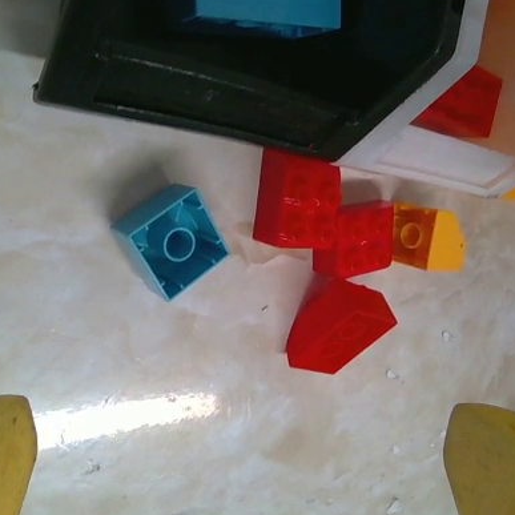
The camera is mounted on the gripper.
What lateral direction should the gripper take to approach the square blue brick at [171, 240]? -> Left
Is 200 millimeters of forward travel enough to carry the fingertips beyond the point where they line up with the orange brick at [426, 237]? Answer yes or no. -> Yes
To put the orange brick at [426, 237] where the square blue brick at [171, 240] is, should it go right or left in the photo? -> Left
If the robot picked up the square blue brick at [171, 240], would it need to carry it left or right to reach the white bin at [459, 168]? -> Right
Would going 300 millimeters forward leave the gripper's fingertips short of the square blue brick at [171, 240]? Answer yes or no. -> No
